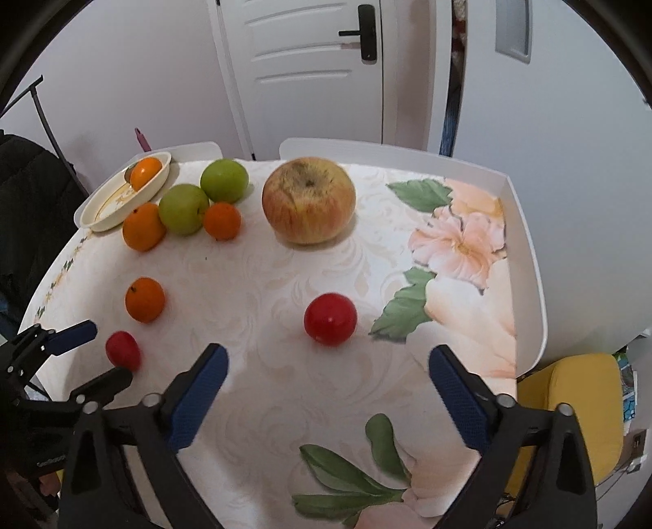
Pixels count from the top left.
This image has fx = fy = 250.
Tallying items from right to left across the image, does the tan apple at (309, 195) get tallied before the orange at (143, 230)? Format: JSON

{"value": "yes"}

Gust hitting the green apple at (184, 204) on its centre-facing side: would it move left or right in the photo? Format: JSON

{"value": "left"}

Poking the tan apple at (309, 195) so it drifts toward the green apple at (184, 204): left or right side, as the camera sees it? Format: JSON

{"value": "right"}

